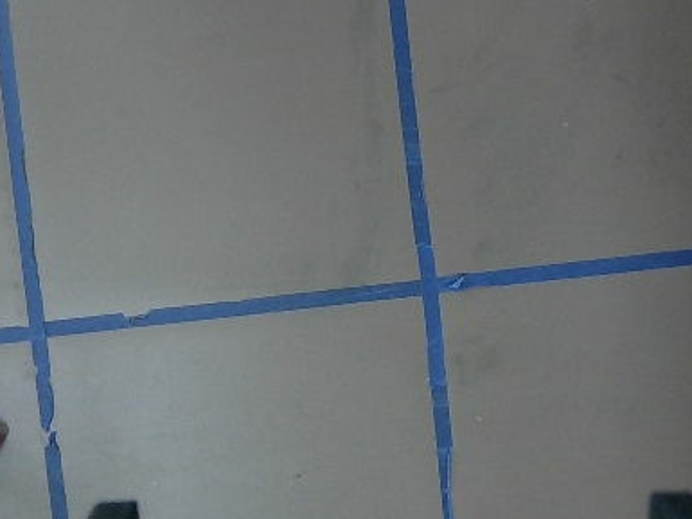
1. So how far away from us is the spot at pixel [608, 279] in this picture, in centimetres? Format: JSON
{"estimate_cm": 51.9}
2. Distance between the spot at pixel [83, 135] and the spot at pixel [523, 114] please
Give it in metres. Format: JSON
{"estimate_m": 0.270}
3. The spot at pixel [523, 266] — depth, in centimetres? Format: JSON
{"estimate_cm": 51.7}
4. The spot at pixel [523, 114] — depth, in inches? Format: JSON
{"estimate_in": 20.0}
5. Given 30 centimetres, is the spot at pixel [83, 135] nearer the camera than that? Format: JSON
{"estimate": false}
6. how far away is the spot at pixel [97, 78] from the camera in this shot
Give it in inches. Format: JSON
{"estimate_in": 19.8}
